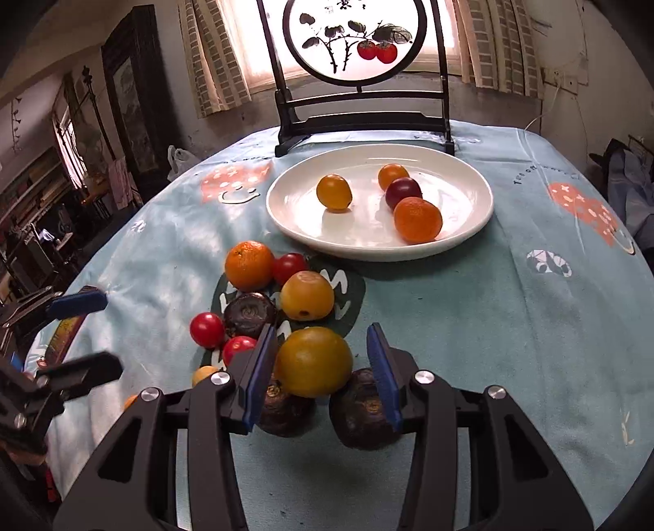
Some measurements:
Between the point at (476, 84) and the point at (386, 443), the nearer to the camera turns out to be the point at (386, 443).
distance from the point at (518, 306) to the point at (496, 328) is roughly 3.2 centimetres
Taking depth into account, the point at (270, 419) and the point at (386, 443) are 6.6 centimetres apart.
